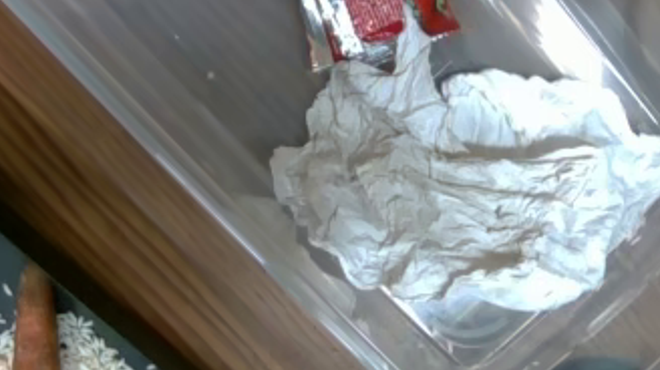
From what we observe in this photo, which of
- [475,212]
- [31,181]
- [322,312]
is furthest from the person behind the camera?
[31,181]

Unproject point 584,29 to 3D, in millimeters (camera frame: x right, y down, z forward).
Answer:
(126, -77, 314)

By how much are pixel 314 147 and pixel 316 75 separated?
3.6 centimetres

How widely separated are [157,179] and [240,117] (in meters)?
0.049

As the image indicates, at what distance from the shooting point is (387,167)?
0.288 meters

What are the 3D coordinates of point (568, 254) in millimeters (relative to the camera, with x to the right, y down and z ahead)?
(108, 31, 287)

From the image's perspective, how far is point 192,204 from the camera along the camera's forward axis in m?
0.319

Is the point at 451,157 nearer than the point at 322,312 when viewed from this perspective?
No

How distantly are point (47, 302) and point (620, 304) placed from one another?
280 millimetres

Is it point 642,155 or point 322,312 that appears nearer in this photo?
point 322,312

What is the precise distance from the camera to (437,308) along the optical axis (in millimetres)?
317

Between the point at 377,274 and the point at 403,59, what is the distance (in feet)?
0.307

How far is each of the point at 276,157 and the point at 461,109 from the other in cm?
8.7

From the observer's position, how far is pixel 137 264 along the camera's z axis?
1.055 ft

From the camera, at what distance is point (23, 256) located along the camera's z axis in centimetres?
30.6

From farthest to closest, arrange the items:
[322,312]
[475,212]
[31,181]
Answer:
[31,181]
[475,212]
[322,312]

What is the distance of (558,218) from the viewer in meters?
0.290

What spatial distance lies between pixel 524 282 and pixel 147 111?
0.187m

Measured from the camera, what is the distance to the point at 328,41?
0.972 ft

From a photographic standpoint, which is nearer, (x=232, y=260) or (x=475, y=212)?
(x=475, y=212)

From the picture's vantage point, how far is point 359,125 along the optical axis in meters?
0.295

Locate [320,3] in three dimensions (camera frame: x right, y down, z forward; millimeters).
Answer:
(-3, -79, 289)

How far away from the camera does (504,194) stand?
0.946 ft
